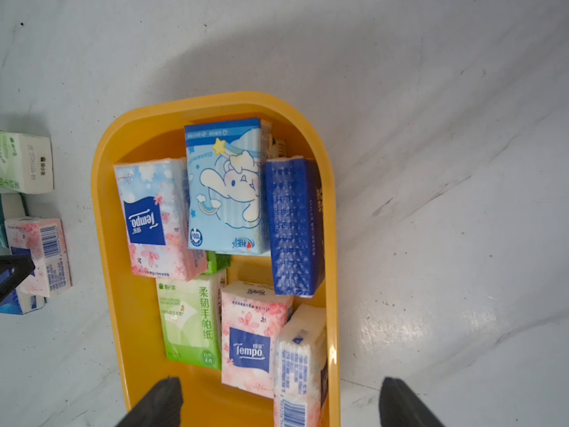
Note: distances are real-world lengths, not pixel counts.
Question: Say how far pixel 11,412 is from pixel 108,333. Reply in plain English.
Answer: Measured in 3D, the distance from pixel 11,412 to pixel 108,333 is 263 millimeters.

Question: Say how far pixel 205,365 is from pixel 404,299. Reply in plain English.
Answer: Measured in 3D, the distance from pixel 205,365 to pixel 404,299 is 160 millimeters.

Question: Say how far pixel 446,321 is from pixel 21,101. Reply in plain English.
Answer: Measured in 3D, the distance from pixel 446,321 to pixel 21,101 is 428 millimeters.

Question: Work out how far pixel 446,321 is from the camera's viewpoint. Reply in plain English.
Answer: From the viewpoint of this photo, pixel 446,321 is 193 millimeters away.

